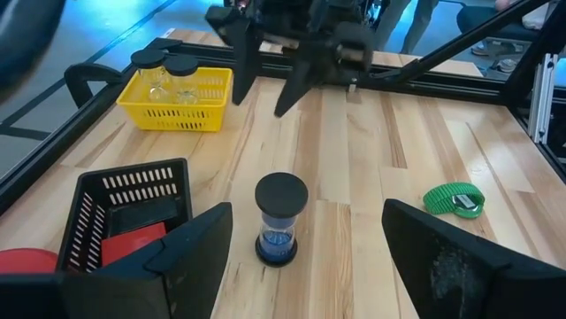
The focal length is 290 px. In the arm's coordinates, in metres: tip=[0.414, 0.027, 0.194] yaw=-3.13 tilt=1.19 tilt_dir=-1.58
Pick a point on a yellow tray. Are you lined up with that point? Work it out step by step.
Yellow tray: pixel (164, 116)
Spot straight below the gripper: below the image
Gap right in the image ≈ -0.184 m
Gap up in the image ≈ 0.291 m
Image right, in the arm's axes = (cos(yaw), sin(yaw)) = (cos(-3.13), sin(-3.13)) = (-1.000, -0.012)
Image up, in the arm's axes = (-sin(yaw), cos(yaw)) = (0.012, -1.000)
Move = gap right · image right + gap up · image up = -0.184 · (-1.000, -0.012) + 0.291 · (0.012, -1.000) = (0.187, -0.289) m
Goal = tip + move = (0.414, 0.027) + (0.187, -0.289) = (0.601, -0.262) m
Distance to move = √(0.187² + (-0.289)²) = 0.344 m
Lined up (within 0.02 m)? 0.344 ≥ 0.02, so no
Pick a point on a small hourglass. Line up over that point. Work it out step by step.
Small hourglass: pixel (281, 191)
Spot straight below the gripper: below the image
Gap right in the image ≈ -0.009 m
Gap up in the image ≈ 0.099 m
Image right, in the arm's axes = (cos(yaw), sin(yaw)) = (cos(-3.13), sin(-3.13)) = (-1.000, -0.012)
Image up, in the arm's axes = (-sin(yaw), cos(yaw)) = (0.012, -1.000)
Move = gap right · image right + gap up · image up = -0.009 · (-1.000, -0.012) + 0.099 · (0.012, -1.000) = (0.010, -0.099) m
Goal = tip + move = (0.414, 0.027) + (0.010, -0.099) = (0.424, -0.072) m
Distance to move = √(0.010² + (-0.099)²) = 0.100 m
Lined up to begin with (within 0.02 m)? 0.100 ≥ 0.02, so no
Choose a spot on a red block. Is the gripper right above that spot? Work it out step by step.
Red block: pixel (120, 245)
Spot straight below the gripper: below the image
Gap right in the image ≈ -0.171 m
Gap up in the image ≈ 0.091 m
Image right, in the arm's axes = (cos(yaw), sin(yaw)) = (cos(-3.13), sin(-3.13)) = (-1.000, -0.012)
Image up, in the arm's axes = (-sin(yaw), cos(yaw)) = (0.012, -1.000)
Move = gap right · image right + gap up · image up = -0.171 · (-1.000, -0.012) + 0.091 · (0.012, -1.000) = (0.172, -0.089) m
Goal = tip + move = (0.414, 0.027) + (0.172, -0.089) = (0.586, -0.062) m
Distance to move = √(0.172² + (-0.089)²) = 0.194 m
Lined up (within 0.02 m)? 0.194 ≥ 0.02, so no
